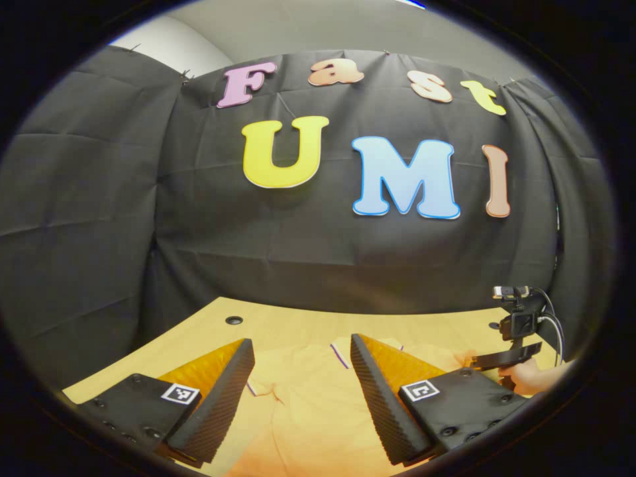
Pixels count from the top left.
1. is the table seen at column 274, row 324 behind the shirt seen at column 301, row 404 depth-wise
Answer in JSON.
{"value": true}
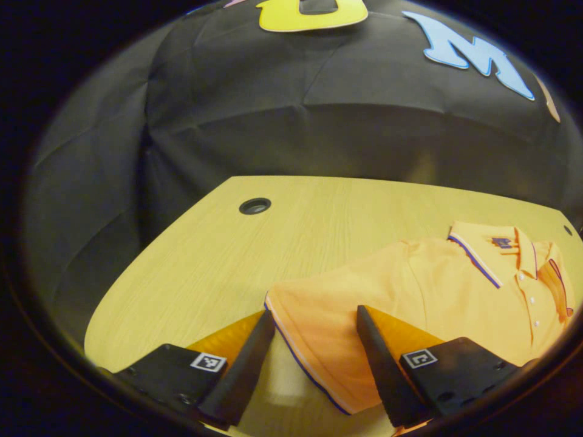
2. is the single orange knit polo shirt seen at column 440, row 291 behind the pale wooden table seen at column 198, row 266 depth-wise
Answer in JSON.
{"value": false}
